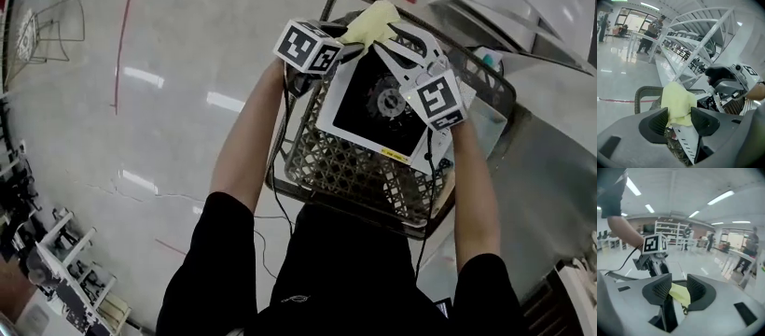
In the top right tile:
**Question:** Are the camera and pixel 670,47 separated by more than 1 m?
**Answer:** yes

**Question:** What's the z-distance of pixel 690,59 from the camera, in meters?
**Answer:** Somewhere near 0.507 m.

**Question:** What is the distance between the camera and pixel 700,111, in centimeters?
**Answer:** Estimated at 7.1 cm.

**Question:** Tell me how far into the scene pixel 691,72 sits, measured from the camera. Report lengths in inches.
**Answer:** I'd say 40.3 in.

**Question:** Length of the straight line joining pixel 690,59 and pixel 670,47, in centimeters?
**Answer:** It's about 199.9 cm.

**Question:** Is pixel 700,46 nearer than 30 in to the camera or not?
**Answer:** yes

